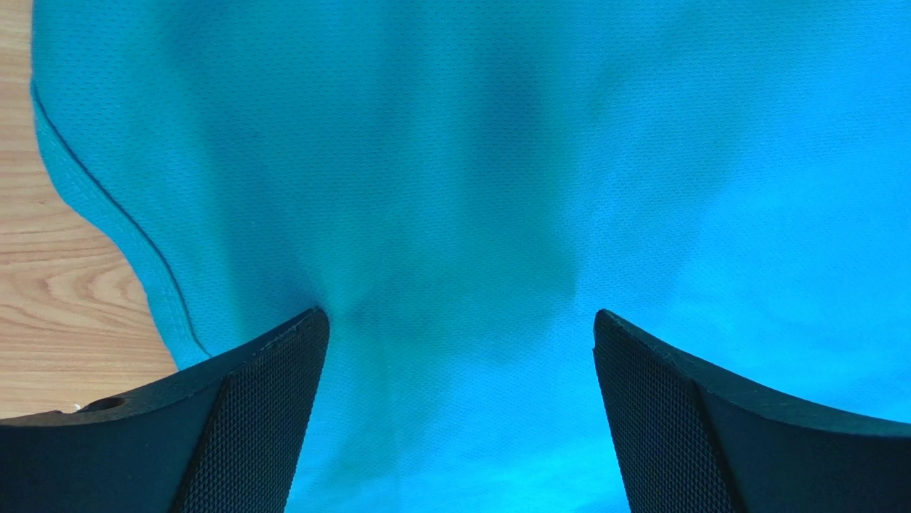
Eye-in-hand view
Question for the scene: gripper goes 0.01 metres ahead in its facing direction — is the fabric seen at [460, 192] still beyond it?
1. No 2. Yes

2

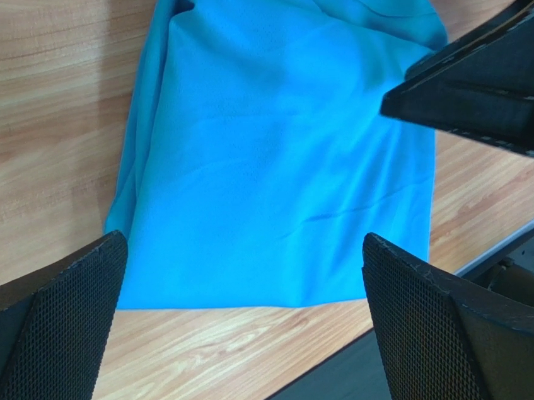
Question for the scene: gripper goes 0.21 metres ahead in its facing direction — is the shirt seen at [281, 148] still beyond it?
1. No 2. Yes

1

